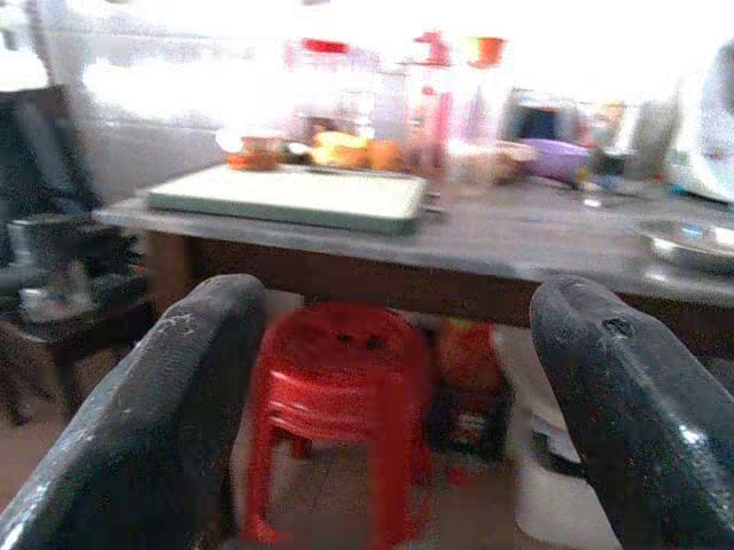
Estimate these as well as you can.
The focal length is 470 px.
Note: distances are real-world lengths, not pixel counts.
Give an estimate of the distance between the point at (x=154, y=24) and the point at (x=351, y=218).
81.1cm

How far is the point at (x=651, y=91) from where the picture was taken?
86.7cm

Which one is closer to the lens, the point at (x=8, y=249) or the point at (x=351, y=218), in this image?
the point at (x=351, y=218)

